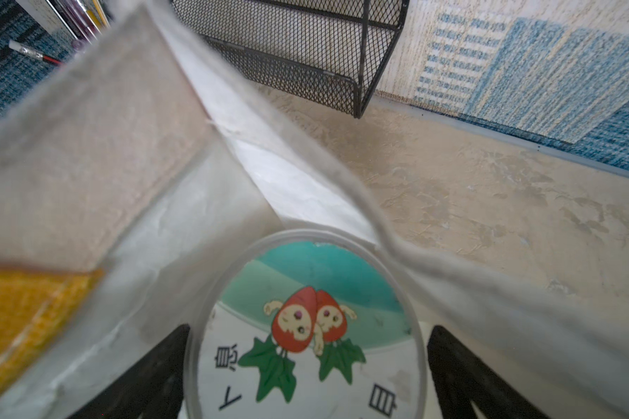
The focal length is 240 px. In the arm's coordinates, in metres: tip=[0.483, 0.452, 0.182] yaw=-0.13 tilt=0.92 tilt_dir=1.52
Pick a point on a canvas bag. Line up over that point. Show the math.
Canvas bag: at (87, 147)
Going straight down, the gripper lands at: (313, 345)
Error right in the image ≈ -0.045 m
Error up in the image ≈ 0.039 m
Image right, in the arm's axes = (cos(yaw), sin(yaw)) = (cos(-0.13), sin(-0.13)) = (0.992, -0.130)
Image up, in the arm's axes = (-sin(yaw), cos(yaw)) = (0.130, 0.992)
Move = error right · image right + error up · image up = -0.045 · (0.992, -0.130) + 0.039 · (0.130, 0.992) = (-0.040, 0.045) m
New position = tip + move = (0.483, 0.452) + (-0.040, 0.045) = (0.443, 0.497) m
Length of the move = √((-0.040)² + 0.045²) = 0.060 m
Already lined up (within 0.02 m)? 0.060 ≥ 0.02, so no
